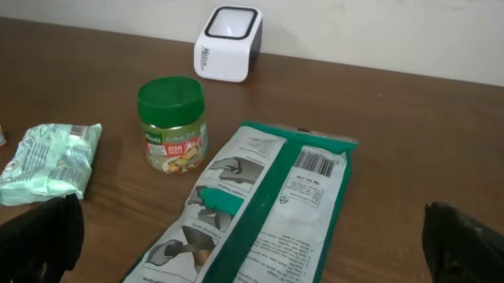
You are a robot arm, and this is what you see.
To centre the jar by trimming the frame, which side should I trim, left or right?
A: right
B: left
A: right

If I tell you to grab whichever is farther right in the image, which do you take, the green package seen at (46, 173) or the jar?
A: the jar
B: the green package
A: the jar

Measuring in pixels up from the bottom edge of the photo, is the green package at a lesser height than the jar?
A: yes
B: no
A: yes

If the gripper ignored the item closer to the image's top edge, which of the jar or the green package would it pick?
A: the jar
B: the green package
B: the green package

